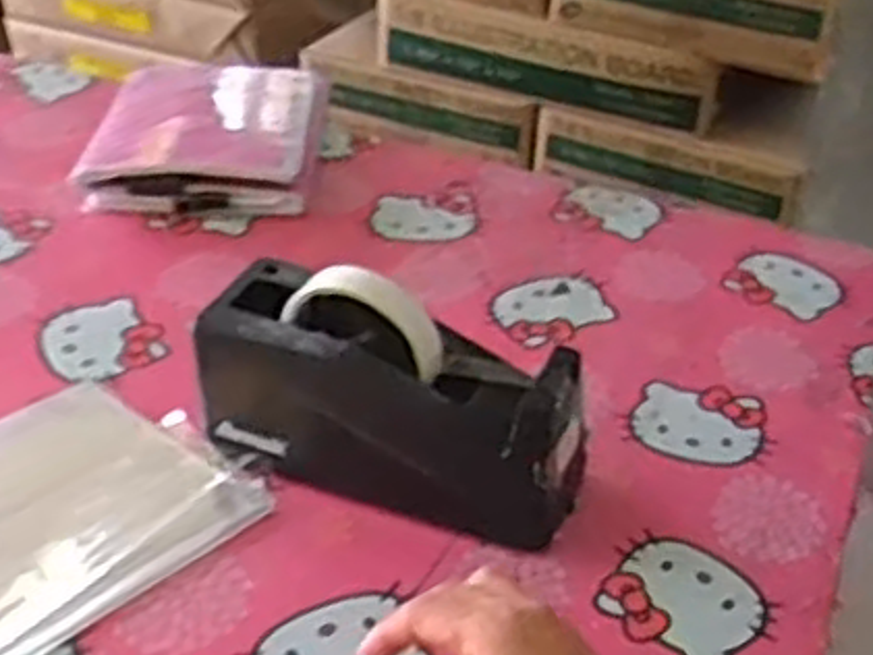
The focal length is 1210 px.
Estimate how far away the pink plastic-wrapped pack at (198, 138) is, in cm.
94.1
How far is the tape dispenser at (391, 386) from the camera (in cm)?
63.5
